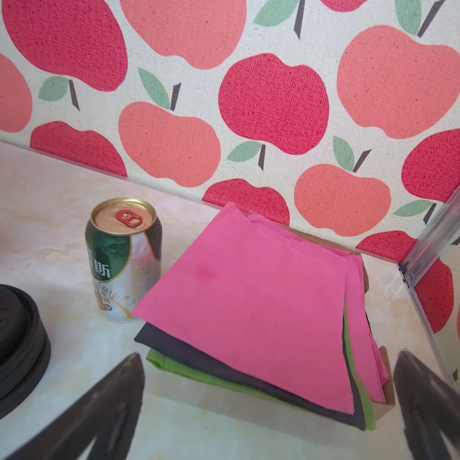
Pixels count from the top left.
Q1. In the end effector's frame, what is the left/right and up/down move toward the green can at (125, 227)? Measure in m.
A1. left 0.127 meters; down 0.024 meters

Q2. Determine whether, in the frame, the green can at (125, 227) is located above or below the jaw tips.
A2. above

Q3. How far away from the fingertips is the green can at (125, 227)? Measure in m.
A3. 0.194 meters

